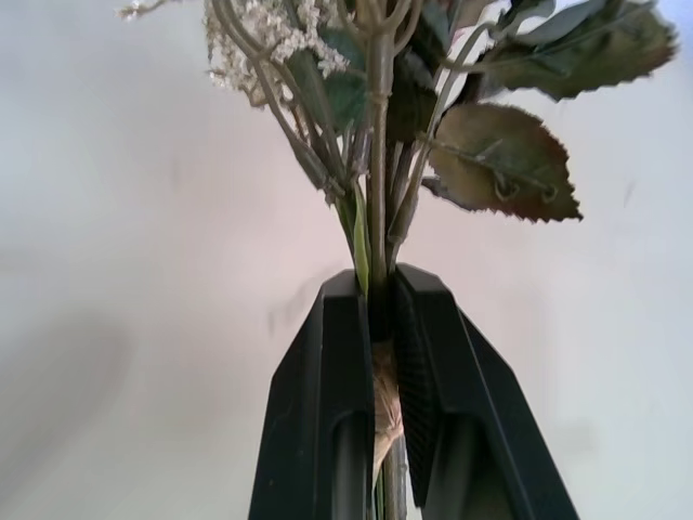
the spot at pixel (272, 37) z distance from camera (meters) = 0.093
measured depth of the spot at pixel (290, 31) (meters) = 0.093
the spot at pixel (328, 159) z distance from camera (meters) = 0.099
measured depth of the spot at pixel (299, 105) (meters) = 0.099
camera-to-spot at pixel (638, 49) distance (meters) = 0.097
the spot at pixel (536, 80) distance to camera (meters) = 0.102
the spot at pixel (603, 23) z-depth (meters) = 0.097
